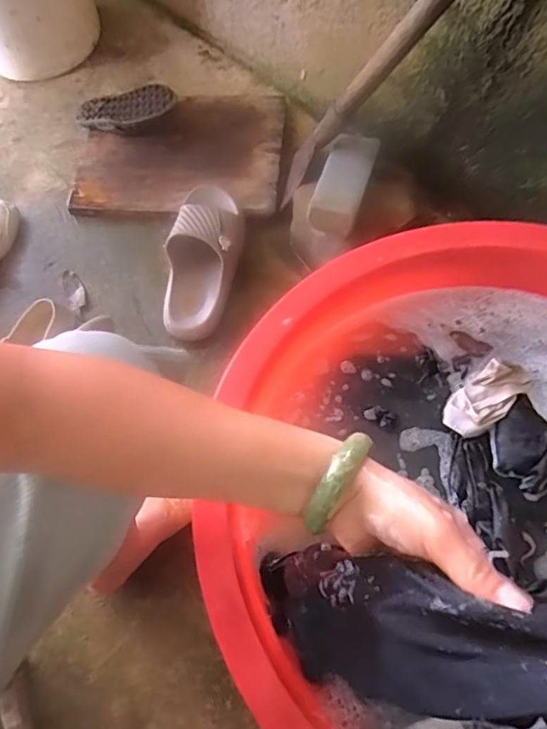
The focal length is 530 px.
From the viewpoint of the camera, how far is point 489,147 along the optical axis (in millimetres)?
806

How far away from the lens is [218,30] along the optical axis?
1.039 meters

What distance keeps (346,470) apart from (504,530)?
1.221 feet

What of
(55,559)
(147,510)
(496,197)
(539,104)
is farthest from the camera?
(496,197)

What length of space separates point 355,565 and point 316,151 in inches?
26.61

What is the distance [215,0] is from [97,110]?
30.9 cm

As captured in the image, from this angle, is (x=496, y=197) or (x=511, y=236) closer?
(x=511, y=236)

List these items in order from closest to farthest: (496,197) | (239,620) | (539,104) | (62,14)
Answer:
1. (239,620)
2. (539,104)
3. (496,197)
4. (62,14)

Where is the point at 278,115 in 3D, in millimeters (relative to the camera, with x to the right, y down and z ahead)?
(4, -451, 978)

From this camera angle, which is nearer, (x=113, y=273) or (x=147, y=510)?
(x=147, y=510)

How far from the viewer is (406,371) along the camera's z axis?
70.0 cm

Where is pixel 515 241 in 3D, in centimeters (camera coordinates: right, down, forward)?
(29.9, -15.2, 69.3)

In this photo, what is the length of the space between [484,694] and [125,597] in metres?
0.518

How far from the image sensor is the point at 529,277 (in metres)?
0.729

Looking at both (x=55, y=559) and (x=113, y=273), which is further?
(x=113, y=273)

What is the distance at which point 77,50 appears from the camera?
3.286 feet

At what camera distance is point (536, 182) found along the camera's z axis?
2.572ft

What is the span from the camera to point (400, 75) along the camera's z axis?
829 millimetres

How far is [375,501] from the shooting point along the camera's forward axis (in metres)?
0.317

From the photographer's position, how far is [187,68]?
3.556 ft

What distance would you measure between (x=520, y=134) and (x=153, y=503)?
0.697m

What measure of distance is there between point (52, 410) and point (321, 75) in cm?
88.4

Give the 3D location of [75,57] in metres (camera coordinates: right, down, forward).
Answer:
(-0.390, -0.595, 1.014)
